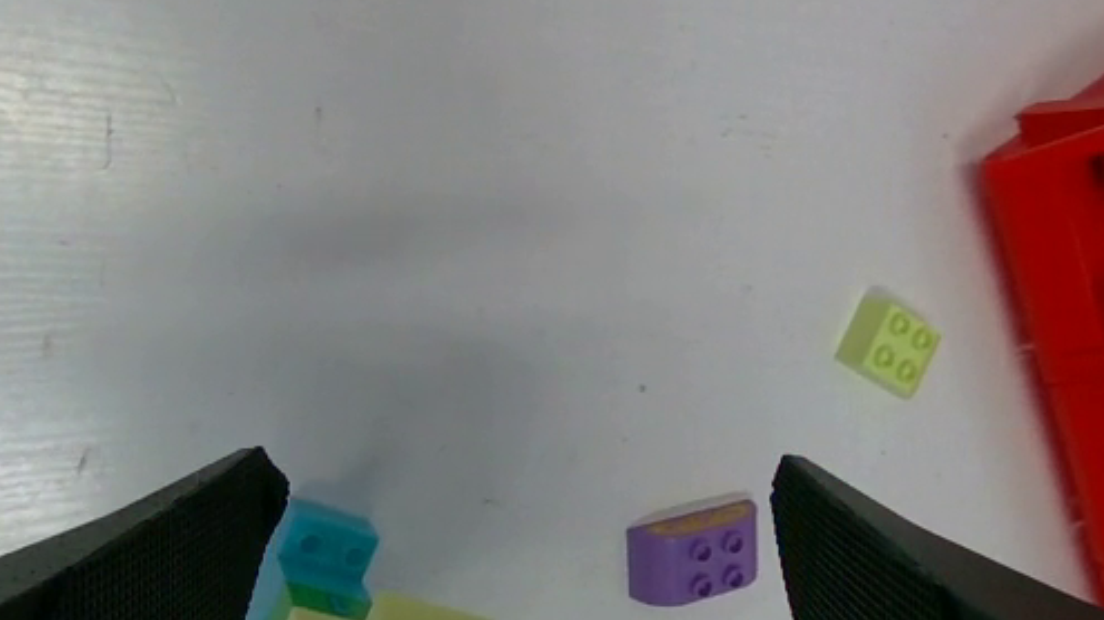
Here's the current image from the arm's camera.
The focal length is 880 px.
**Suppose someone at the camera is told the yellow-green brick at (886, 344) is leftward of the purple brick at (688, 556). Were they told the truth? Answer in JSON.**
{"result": "no"}

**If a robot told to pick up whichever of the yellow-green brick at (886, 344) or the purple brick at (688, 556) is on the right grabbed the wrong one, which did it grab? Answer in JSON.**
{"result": "the purple brick"}

